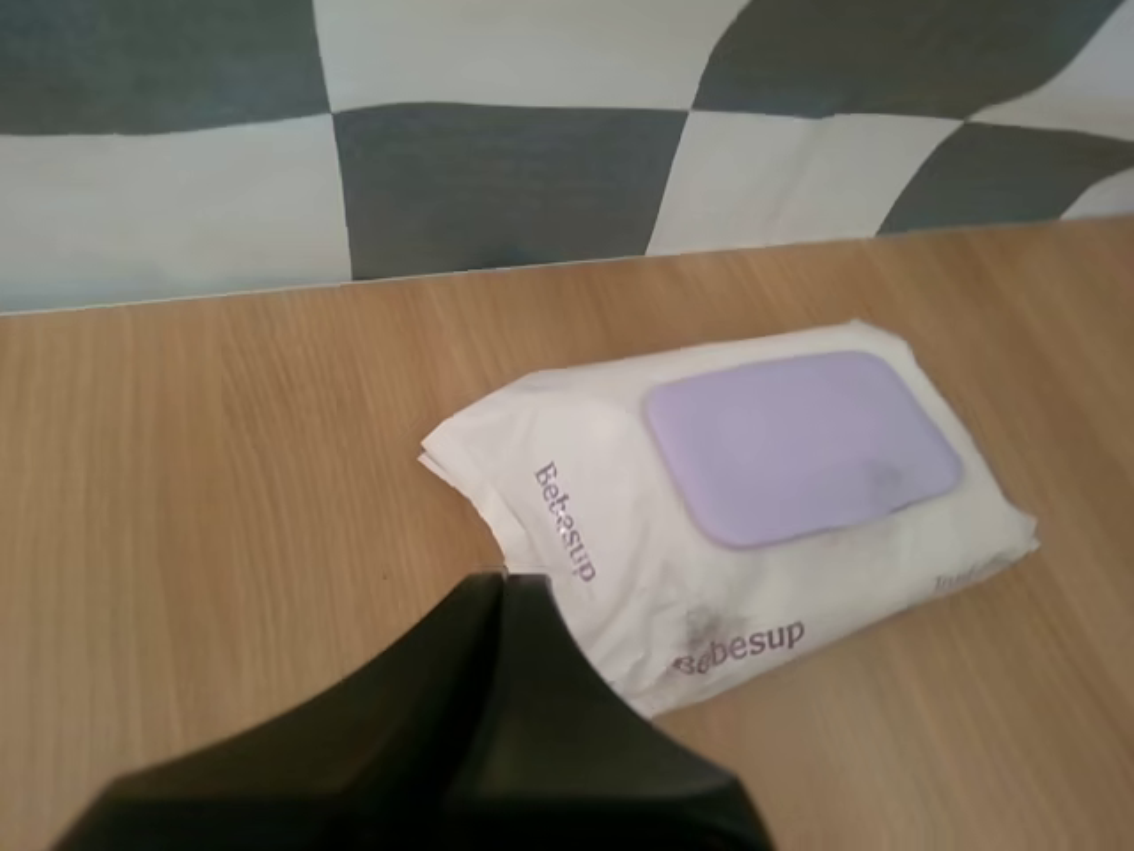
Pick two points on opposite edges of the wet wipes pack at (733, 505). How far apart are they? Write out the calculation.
Real span: about 12.1 cm
Endpoints: (668, 353), (798, 654)
Span in the image = sqrt((798 - 668)^2 + (654 - 353)^2) = 328 px
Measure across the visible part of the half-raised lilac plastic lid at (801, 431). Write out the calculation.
Real span: about 6.8 cm
Endpoints: (785, 359), (823, 528)
Span in the image = sqrt((823 - 785)^2 + (528 - 359)^2) = 173 px
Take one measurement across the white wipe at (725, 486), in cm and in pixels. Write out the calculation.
Real span: about 12.1 cm
Endpoints: (667, 353), (798, 654)
Span in the image = sqrt((798 - 667)^2 + (654 - 353)^2) = 328 px
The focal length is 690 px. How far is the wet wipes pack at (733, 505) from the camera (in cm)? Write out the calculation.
Depth = focal length * real span / span in the image = 690 * 12.1 / 328 = 25.5 cm
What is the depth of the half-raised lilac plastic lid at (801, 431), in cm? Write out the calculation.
Depth = focal length * real span / span in the image = 690 * 6.8 / 173 = 27.1 cm
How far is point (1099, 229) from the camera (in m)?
0.497
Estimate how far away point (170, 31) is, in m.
0.225
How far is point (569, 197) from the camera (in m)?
0.341
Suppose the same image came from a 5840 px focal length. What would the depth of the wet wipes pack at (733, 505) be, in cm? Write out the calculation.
Depth = focal length * real span / span in the image = 5840 * 12.1 / 328 = 215.4 cm
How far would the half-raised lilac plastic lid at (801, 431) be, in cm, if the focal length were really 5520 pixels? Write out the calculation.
Depth = focal length * real span / span in the image = 5520 * 6.8 / 173 = 217.0 cm
